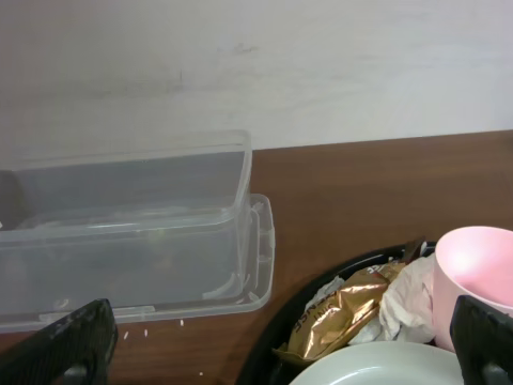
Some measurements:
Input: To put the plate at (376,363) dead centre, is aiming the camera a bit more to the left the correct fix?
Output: no
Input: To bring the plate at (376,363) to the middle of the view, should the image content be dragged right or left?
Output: left
